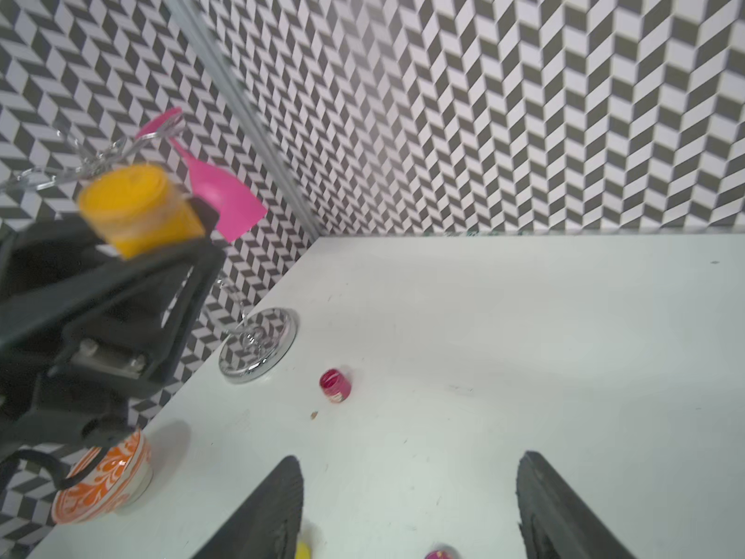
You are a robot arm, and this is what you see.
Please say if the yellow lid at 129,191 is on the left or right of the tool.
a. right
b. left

b. left

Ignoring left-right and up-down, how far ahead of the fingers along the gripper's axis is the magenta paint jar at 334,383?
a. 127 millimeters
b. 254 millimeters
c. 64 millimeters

b. 254 millimeters

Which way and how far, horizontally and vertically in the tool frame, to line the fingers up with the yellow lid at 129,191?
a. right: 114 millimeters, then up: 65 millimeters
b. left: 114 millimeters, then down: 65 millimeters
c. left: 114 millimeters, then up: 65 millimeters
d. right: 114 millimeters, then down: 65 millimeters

c. left: 114 millimeters, then up: 65 millimeters

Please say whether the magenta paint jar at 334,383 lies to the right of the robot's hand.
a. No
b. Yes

a. No

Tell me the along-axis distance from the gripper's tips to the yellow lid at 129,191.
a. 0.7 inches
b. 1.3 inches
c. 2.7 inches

c. 2.7 inches

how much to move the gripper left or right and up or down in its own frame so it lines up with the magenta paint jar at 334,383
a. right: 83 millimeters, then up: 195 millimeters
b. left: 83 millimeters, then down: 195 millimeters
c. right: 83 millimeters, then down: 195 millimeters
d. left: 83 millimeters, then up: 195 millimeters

b. left: 83 millimeters, then down: 195 millimeters

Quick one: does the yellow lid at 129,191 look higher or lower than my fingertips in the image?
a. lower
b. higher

b. higher

